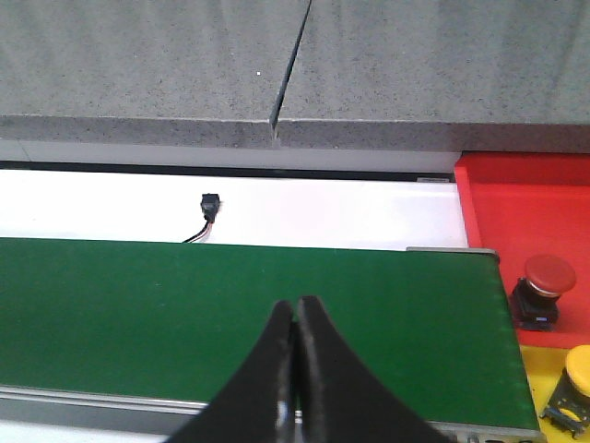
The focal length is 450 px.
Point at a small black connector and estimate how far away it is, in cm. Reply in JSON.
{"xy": [209, 203], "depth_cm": 55.4}
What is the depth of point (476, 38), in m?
0.632
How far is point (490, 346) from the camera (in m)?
0.339
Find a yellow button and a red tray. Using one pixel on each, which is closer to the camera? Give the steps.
Yellow button: pixel (578, 357), depth: about 32.1 cm
Red tray: pixel (525, 202), depth: about 53.1 cm
Comparison: 32.1 < 53.1
Closer: yellow button
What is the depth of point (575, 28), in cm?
63.0
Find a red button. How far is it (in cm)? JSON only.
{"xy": [549, 272], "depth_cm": 36.9}
